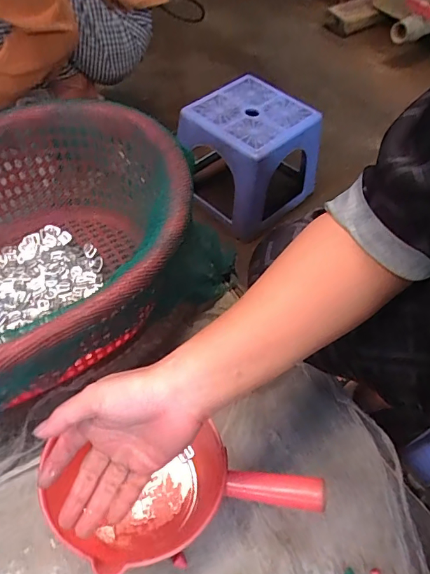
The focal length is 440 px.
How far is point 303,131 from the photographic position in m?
0.873

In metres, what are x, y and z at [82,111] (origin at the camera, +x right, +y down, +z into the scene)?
(-0.196, -0.259, 0.654)

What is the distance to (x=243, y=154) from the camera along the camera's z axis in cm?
82.9

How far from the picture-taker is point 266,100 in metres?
0.907

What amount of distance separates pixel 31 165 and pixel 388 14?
4.487 ft

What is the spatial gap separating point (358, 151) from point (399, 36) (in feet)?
1.508

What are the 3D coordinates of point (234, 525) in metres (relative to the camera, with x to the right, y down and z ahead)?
(0.023, 0.283, 0.523)

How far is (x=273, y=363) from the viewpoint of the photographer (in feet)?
1.087

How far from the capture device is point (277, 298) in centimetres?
33.5

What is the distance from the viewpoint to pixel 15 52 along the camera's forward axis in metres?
0.697

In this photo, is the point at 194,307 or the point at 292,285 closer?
the point at 292,285

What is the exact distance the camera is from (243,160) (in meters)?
0.824

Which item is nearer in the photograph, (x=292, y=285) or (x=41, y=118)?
(x=292, y=285)

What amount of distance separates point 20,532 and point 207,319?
0.364 metres

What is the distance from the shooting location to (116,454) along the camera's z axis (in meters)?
0.343

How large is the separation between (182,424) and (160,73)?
51.82 inches

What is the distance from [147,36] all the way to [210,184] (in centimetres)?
35.4

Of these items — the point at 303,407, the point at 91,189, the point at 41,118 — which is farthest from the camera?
the point at 91,189

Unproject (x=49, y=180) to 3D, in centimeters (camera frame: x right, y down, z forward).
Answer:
(-27.7, -17.9, 74.1)

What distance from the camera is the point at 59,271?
705 millimetres

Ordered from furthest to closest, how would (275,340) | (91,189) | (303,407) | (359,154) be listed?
(359,154) → (91,189) → (303,407) → (275,340)

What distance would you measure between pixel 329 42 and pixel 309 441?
1277 millimetres

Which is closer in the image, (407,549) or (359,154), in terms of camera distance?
(407,549)
